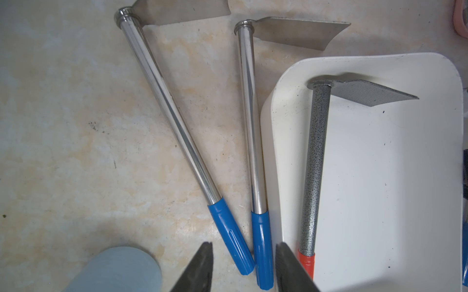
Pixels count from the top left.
Projected onto the approach axis, the distance from the fingertips to the blade at <160, 12> comes to 19 centimetres.
Projected onto the approach axis, the distance from the fingertips to the speckled rough-coated shaft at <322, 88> comes to 15 centimetres.
To center the blade at <160, 12> on the tool axis, the gripper moves 9 centimetres left and 14 centimetres up.
Lining up the fingers on the speckled rough-coated shaft means moving them 11 centimetres right and 6 centimetres up.
